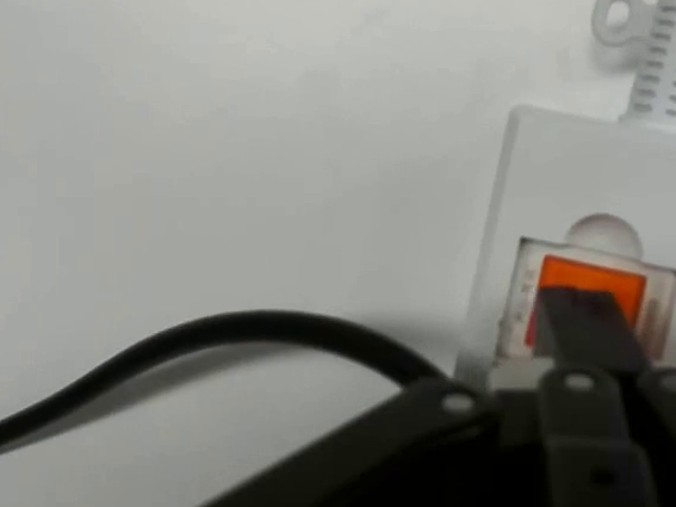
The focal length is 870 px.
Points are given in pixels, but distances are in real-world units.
Straight-line distance, point (276, 186) to point (299, 379)? Don't use digits.
fifty-one millimetres
Depth reading at point (428, 298)? Don't use digits.
two hundred twenty-one millimetres
Is point (577, 23) more distant from the camera than 100 millimetres? Answer yes or no.
yes
Point (602, 363) closer than point (276, 186)? Answer yes or no.
yes
What's the range from the camera to point (187, 61)? Don't use digits.
two hundred thirty-one millimetres
Estimate the camera's range to point (338, 159). Don't use digits.
two hundred twenty-three millimetres
depth from camera for point (299, 379)
Don't use digits.
two hundred thirty-two millimetres
